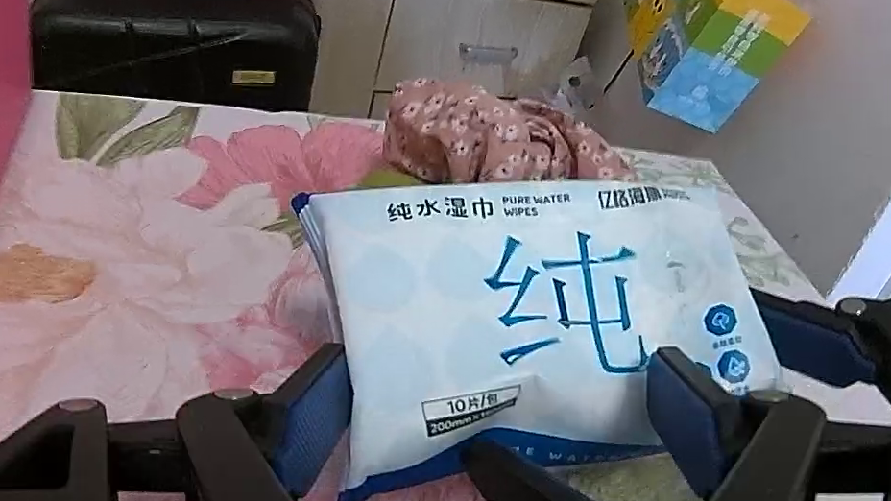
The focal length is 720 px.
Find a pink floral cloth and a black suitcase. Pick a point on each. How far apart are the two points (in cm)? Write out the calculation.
Pink floral cloth: at (488, 138), depth ~ 26.9 cm
Black suitcase: at (173, 33), depth ~ 68.5 cm
Difference across the image ~ 36.8 cm
Depth difference = 68.5 - 26.9 = 41.6 cm
Distance = sqrt(difference across the image**2 + depth difference**2) = sqrt(36.8**2 + 41.6**2) = 55.5 cm
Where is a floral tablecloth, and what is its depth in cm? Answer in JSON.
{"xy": [123, 256], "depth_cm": 24.2}
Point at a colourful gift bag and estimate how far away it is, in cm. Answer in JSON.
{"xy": [718, 33], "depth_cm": 71.9}
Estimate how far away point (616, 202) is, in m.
0.171
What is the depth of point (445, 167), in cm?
26.7
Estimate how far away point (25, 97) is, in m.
0.281
